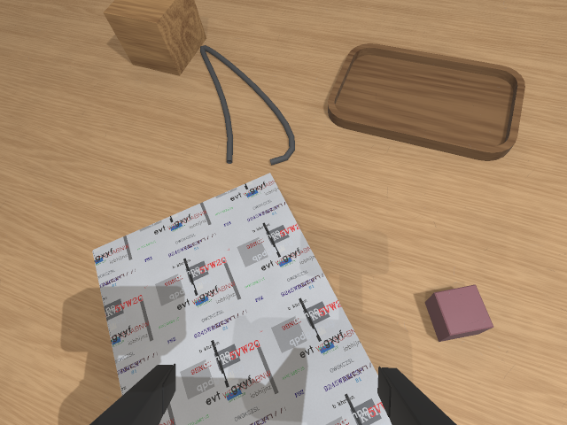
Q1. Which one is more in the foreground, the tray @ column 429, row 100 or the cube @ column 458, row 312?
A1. The cube is nearer the lens.

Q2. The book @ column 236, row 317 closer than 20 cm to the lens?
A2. no

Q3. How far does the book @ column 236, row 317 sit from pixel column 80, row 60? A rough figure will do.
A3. approx 38 cm

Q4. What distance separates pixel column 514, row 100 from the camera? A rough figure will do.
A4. Approximately 34 cm.

